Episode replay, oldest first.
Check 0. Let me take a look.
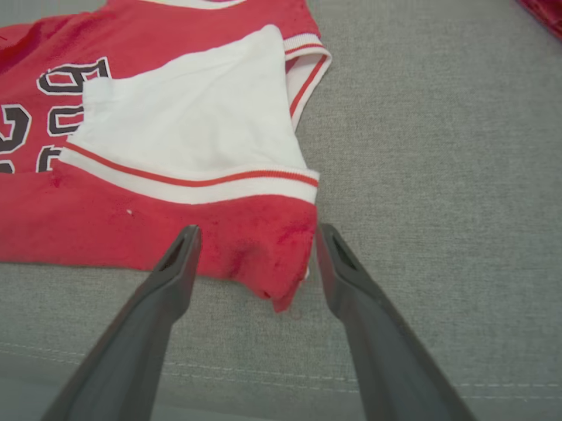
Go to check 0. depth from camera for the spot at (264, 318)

15.1cm.

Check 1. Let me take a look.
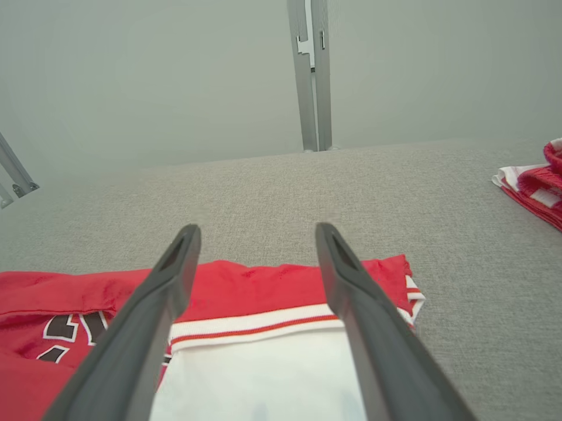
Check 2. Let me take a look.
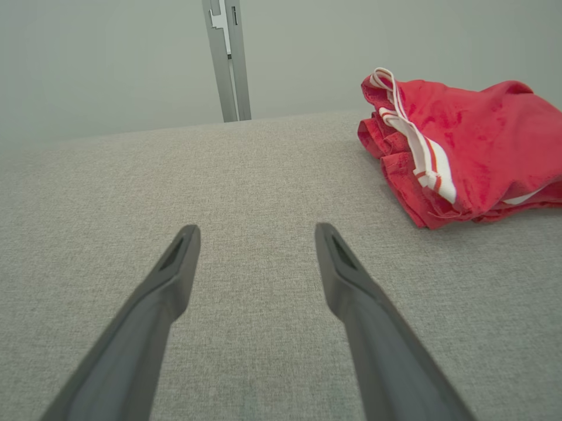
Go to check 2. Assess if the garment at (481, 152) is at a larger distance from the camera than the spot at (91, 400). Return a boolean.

True

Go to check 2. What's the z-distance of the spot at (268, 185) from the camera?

28.5cm.

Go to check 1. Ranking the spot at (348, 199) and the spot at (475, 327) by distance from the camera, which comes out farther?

The spot at (348, 199).

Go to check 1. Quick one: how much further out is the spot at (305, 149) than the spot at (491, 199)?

47.7cm.

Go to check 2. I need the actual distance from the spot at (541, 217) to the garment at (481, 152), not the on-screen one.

7.2cm.

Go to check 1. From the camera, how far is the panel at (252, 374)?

17.5cm.

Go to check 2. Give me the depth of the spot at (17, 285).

20.2cm.

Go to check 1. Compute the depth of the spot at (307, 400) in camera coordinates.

16.0cm.

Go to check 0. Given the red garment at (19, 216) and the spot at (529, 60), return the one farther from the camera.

The spot at (529, 60).

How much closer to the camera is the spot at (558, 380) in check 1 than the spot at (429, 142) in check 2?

5.9cm.

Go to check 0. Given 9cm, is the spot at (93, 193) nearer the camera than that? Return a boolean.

False

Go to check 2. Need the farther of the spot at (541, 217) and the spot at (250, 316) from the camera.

The spot at (541, 217).

